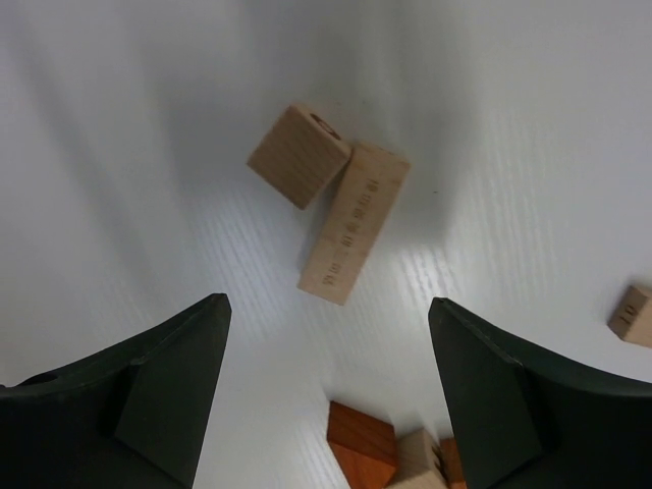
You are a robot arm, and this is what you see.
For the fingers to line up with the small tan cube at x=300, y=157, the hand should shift 0.4 in to the left.
